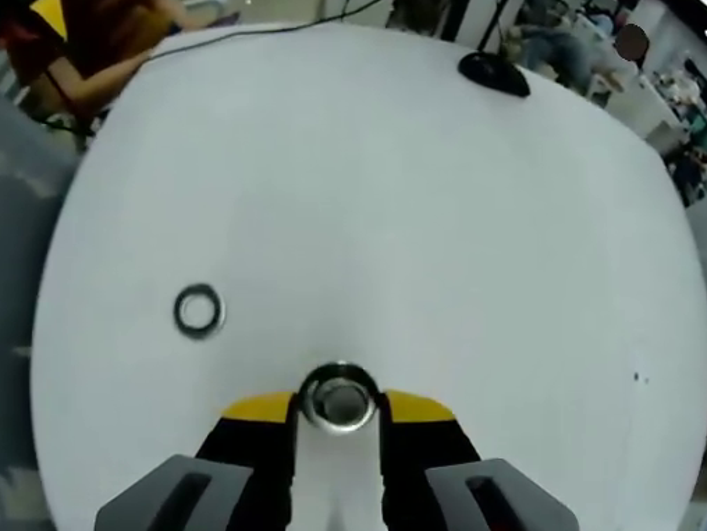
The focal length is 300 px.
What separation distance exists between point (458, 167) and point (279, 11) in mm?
2458

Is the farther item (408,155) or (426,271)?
(408,155)

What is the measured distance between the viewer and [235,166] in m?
0.203

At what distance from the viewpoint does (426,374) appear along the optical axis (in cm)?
17.1

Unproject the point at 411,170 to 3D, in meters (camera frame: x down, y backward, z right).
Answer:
(-0.075, -0.224, 0.047)

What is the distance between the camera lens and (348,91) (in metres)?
0.251

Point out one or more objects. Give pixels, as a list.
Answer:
- large washer (340,400)

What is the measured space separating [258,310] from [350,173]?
0.390 ft

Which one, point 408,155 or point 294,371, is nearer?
point 294,371

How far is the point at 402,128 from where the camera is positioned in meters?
0.241

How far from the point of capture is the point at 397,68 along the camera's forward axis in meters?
0.279

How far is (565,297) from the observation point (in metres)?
0.208

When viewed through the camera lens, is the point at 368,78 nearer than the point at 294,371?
No

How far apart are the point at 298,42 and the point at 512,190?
0.957ft

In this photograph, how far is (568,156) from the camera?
0.929 feet

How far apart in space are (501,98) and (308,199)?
293 mm

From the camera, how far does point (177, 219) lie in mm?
181

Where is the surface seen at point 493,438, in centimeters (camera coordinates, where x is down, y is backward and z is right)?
(11.7, -16.1, 9.8)
